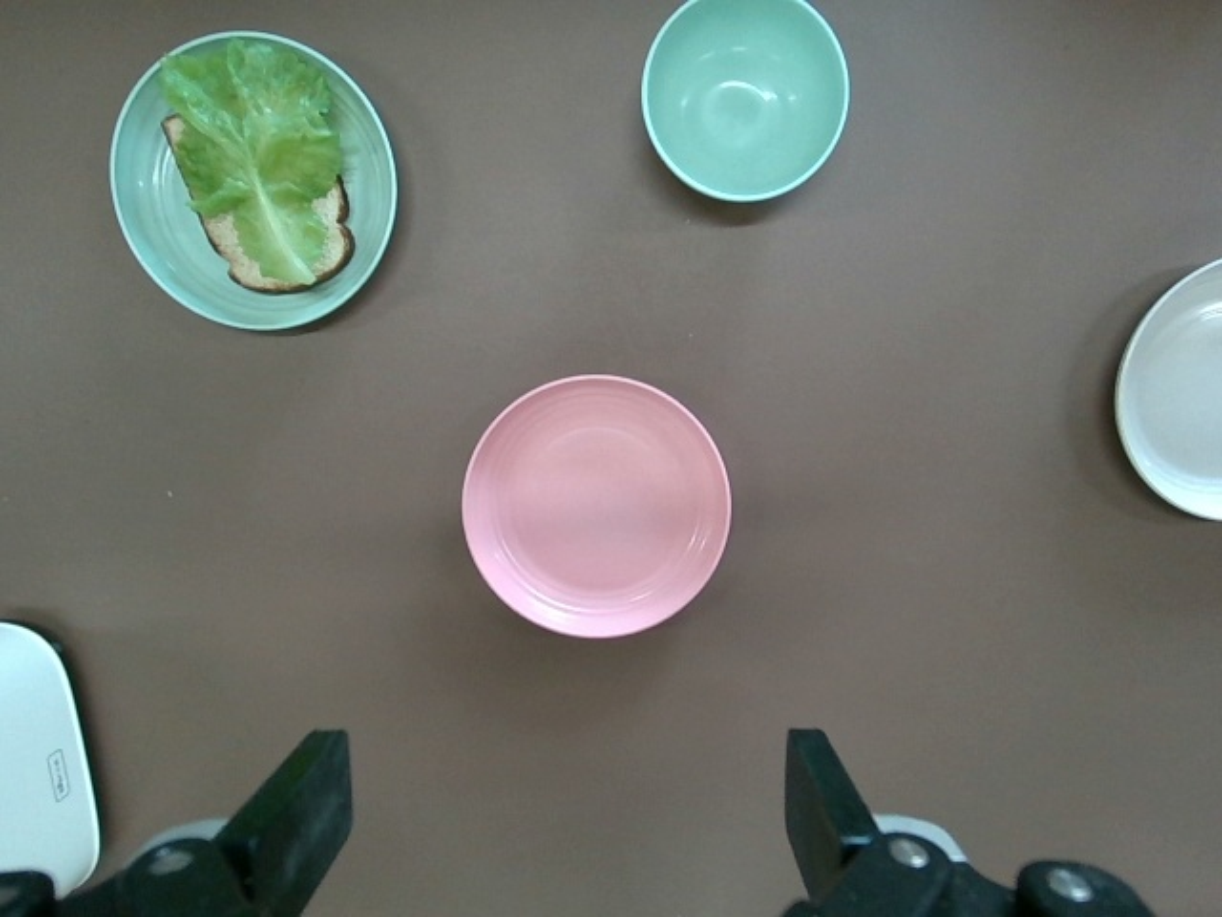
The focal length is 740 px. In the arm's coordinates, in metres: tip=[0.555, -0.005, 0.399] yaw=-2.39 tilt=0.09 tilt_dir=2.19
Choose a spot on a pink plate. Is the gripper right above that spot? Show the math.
Pink plate: at (596, 491)
Where the gripper would land: (609, 455)
Error right in the image ≈ -0.010 m
Error up in the image ≈ -0.027 m
Image right, in the arm's axes = (cos(yaw), sin(yaw)) = (cos(-2.39), sin(-2.39)) = (-0.731, -0.683)
Image up, in the arm's axes = (-sin(yaw), cos(yaw)) = (0.683, -0.731)
Move = error right × image right + error up × image up = -0.010 × (-0.731, -0.683) + (-0.027) × (0.683, -0.731) = (-0.011, 0.027) m
Target = tip + move = (0.555, -0.005) + (-0.011, 0.027) = (0.544, 0.022) m
Distance to move = √((-0.011)² + 0.027²) = 0.029 m
Lined up (within 0.02 m)? 0.029 ≥ 0.02, so no
